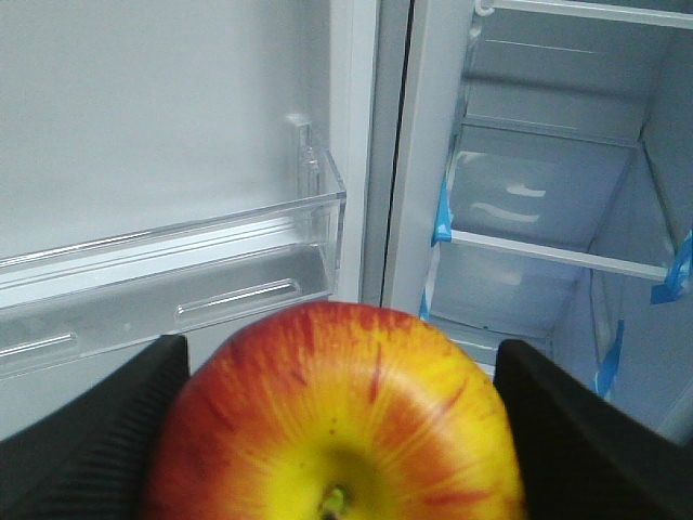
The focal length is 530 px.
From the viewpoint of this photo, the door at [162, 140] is 33.3 cm away.
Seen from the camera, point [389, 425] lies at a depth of 9.2 cm.
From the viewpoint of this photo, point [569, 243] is 102.8 cm away.
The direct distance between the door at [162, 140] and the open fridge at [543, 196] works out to 80.1 cm.
